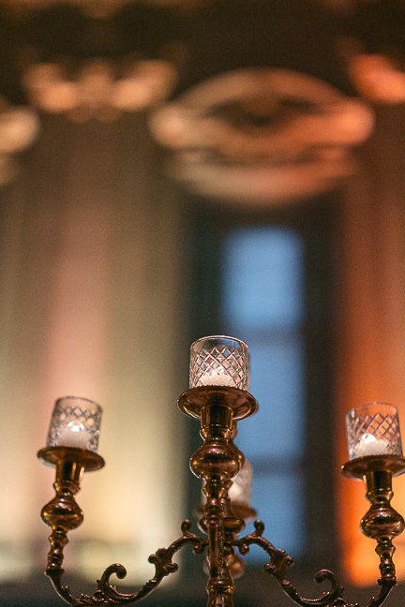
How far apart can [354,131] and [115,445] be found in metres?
1.71

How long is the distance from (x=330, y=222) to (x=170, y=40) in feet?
3.91

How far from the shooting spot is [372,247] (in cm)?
339

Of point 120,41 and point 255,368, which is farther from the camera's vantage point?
point 120,41

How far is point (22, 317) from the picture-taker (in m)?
3.38

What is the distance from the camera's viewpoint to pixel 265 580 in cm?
276

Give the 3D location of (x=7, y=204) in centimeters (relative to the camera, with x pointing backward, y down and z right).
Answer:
(-367, -42, -83)

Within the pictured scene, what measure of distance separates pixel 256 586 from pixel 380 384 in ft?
2.83

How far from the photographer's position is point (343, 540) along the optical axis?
2835 mm

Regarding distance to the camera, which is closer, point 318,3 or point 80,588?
point 80,588

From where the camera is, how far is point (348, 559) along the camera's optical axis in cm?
277

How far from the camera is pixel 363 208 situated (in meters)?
3.49

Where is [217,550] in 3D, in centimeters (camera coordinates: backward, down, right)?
(-147, 43, 3)

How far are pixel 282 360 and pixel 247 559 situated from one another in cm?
79

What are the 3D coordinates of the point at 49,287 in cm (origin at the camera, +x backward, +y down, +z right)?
(-344, -7, -62)

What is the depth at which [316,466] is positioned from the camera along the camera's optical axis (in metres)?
3.05

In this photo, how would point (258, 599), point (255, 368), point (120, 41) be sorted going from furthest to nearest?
point (120, 41)
point (255, 368)
point (258, 599)

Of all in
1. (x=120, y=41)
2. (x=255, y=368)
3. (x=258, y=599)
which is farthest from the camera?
(x=120, y=41)

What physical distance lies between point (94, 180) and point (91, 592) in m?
1.74

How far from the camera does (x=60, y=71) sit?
398cm

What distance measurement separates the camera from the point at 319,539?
2874mm

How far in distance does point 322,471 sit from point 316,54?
6.33 feet

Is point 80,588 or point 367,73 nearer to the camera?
point 80,588
